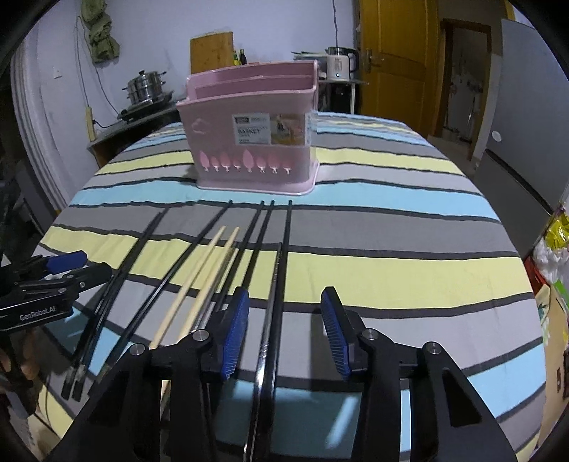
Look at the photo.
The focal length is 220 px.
Operator: For this image, determine the depth of the surface at (151, 270). In millimeters, please. Roughly is fine.
Robot: approximately 168 millimeters
Operator: the camera and the surface at (125, 160) more than 150 millimeters apart? Yes or no?
Robot: yes
Operator: Need depth of the surface at (107, 313) from the camera. In millimeters, please. Roughly is fine.
Robot: approximately 137 millimeters
Operator: In this photo, does the surface at (306, 73) lie less than 97 millimeters from the point the shot was taken from? Yes or no?
Robot: no
Operator: Seen from the camera, which is farther off, the surface at (306, 276) or the surface at (200, 71)?
Robot: the surface at (200, 71)
